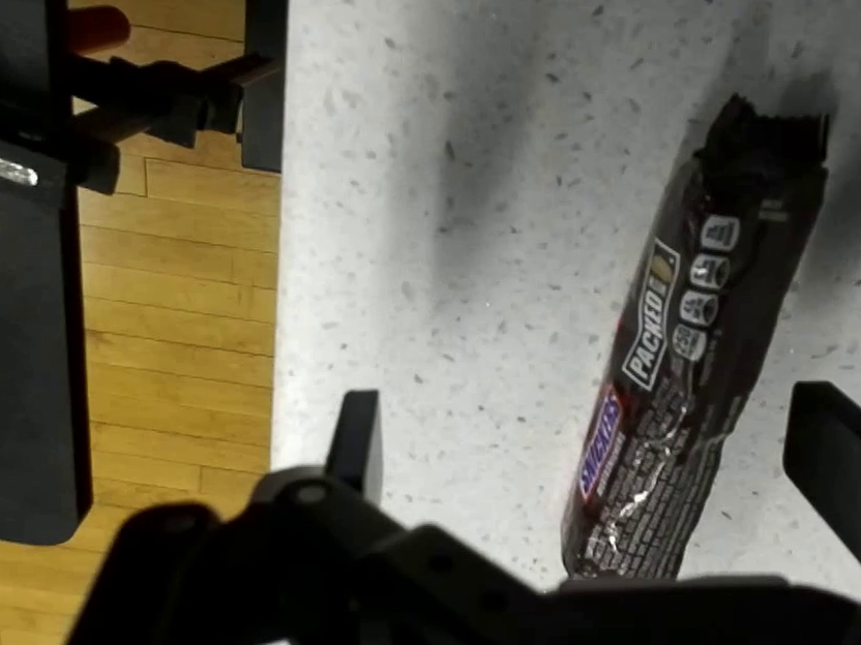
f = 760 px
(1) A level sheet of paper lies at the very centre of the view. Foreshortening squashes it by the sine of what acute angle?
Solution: ~65 degrees
